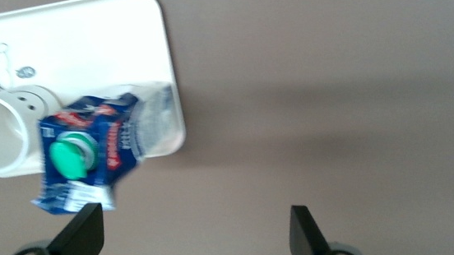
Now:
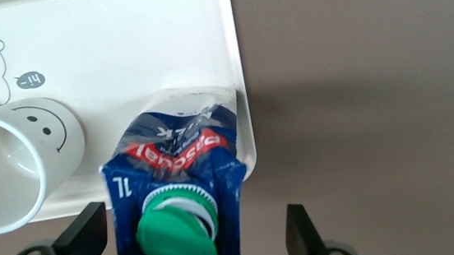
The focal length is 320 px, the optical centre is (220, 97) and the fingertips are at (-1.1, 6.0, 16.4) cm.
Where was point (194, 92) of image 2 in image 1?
[125, 84]
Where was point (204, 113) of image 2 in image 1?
[116, 97]
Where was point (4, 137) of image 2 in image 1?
[6, 111]
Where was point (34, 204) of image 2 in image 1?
[19, 155]
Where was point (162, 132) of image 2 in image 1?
[88, 107]
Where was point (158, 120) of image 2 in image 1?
[90, 100]
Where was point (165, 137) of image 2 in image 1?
[87, 110]
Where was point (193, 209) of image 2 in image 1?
[77, 143]
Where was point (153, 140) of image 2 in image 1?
[77, 111]
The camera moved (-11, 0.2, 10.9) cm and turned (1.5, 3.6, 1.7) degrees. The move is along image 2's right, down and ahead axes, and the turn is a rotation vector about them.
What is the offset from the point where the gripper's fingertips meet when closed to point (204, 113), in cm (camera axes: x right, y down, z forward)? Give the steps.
Same point in image 1: (116, 97)
Lens distortion: small
Corrected for the turn = (116, 97) rotated by (-1.5, -3.6, -1.7) degrees = (93, 109)
Disparity in x = 93 − 204 = -111 px
Pixels from centre = 93 − 220 = -127 px
Depth = (focal length × move right − pixels from centre × move ahead) ÷ disparity = (320 × (-11) − (-127) × 10.9) ÷ (-111) = (-3520 − (-1384.3)) ÷ (-111) = -2135.7 ÷ (-111) = 19.2 cm
Right of the camera = (x − centre x) × depth ÷ focal length = (204 − 220) × 19.2 ÷ 320 = -1.0 cm
Down from the camera = (y − centre y) × depth ÷ focal length = (113 − 97) × 19.2 ÷ 320 = 1.0 cm
From the fingertips = (right, down, depth) − fingertips = (-1.0, 1.0, 19.2) − (-1.1, 6.0, 16.4) = (0.1, -5.0, 2.8) cm
Is that point where the fingertips would close? no
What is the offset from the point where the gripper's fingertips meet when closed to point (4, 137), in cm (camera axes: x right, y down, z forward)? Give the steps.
Same point in image 1: (6, 111)
Lens distortion: small
Corrected for the turn = (6, 111) rotated by (-1.5, -3.6, -1.7) degrees = (-24, 127)
Disparity in x = -24 − 4 = -28 px
Pixels from centre = -24 − 220 = -244 px
Depth = (focal length × move right − pixels from centre × move ahead) ÷ disparity = (320 × (-11) − (-244) × 10.9) ÷ (-28) = (-3520 − (-2659.6)) ÷ (-28) = -860.4 ÷ (-28) = 30.7 cm
Right of the camera ≈ -21.1 cm
Down from the camera ≈ 3.9 cm
From the fingertips = (right, down, depth) − fingertips = (-21.1, 3.9, 30.7) − (-1.1, 6.0, 16.4) = (-20.0, -2.1, 14.3) cm
Is that point where the fingertips would close? no
